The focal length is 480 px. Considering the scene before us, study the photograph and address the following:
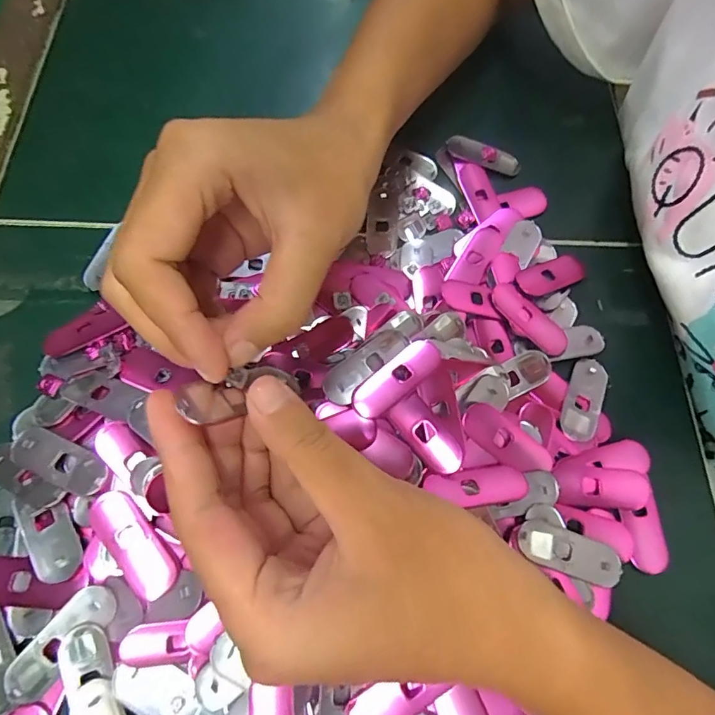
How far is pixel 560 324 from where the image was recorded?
270mm

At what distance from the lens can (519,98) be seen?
341 millimetres

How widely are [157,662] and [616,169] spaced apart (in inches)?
15.02

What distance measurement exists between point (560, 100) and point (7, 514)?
16.36 inches

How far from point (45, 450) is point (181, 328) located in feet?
0.431

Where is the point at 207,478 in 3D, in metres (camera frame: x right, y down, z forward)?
(-0.045, 0.036, 0.147)

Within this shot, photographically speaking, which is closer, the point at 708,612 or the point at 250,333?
the point at 250,333

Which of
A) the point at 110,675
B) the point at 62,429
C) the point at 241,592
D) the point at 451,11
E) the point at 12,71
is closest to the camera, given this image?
the point at 241,592

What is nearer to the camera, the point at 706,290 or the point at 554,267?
the point at 706,290

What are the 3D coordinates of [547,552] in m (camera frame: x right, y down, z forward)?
(0.086, 0.088, 0.220)

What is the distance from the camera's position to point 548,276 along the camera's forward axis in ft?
0.901

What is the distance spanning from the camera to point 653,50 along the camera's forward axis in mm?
262

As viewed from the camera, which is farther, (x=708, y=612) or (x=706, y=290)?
(x=708, y=612)

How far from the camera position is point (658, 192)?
0.252m

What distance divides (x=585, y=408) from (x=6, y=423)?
294mm

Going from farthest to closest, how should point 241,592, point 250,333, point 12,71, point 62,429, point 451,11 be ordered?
point 12,71, point 451,11, point 62,429, point 250,333, point 241,592

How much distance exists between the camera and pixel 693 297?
0.240 meters

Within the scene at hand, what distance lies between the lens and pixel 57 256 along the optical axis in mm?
276

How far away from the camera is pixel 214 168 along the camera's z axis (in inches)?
5.73

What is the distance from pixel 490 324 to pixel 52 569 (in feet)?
0.771

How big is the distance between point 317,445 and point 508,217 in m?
0.210

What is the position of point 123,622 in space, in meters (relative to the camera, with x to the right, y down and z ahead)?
(-0.098, 0.111, 0.207)

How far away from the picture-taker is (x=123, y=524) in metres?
0.213
